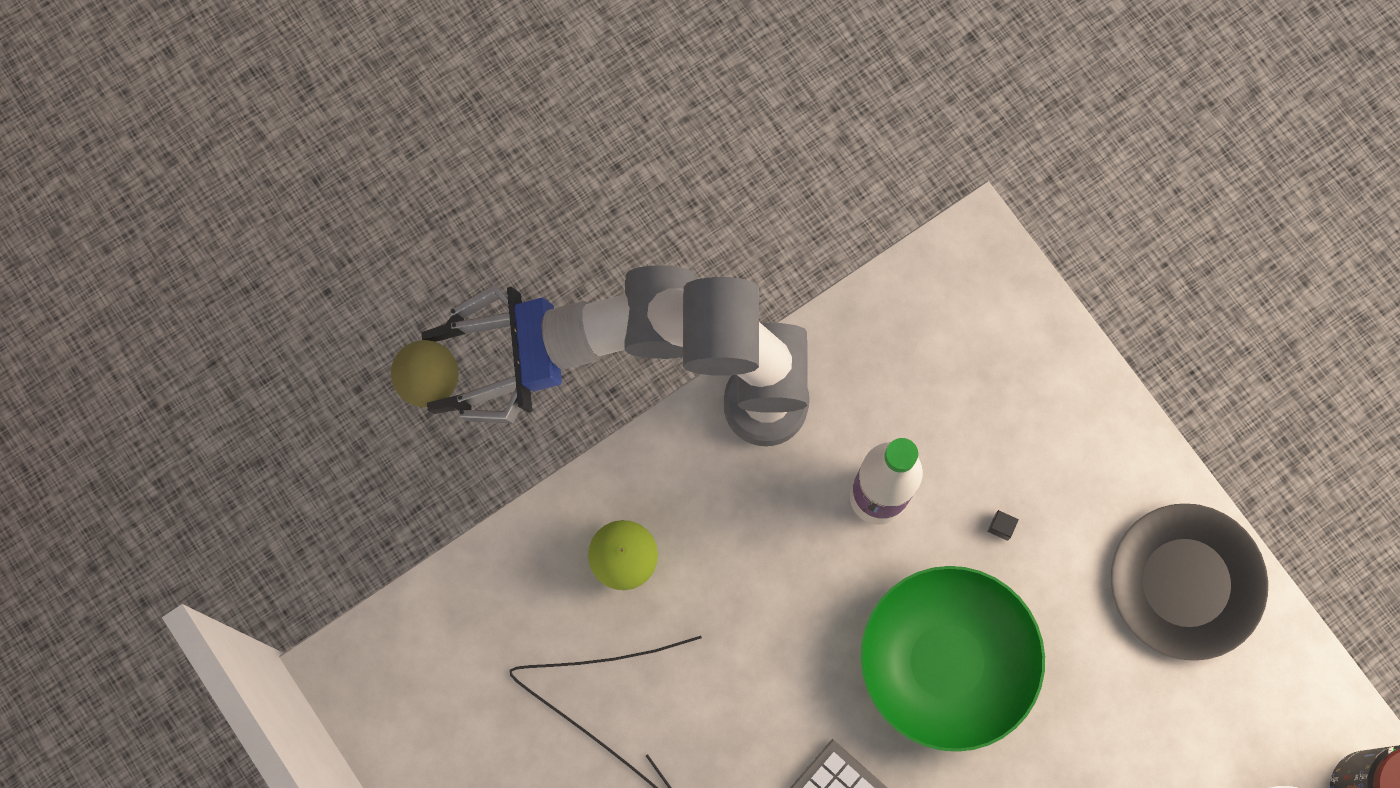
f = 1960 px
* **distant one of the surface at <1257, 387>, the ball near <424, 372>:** surface at <1257, 387>
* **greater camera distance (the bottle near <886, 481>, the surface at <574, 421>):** surface at <574, 421>
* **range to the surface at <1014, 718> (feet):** 6.5
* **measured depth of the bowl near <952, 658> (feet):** 6.6
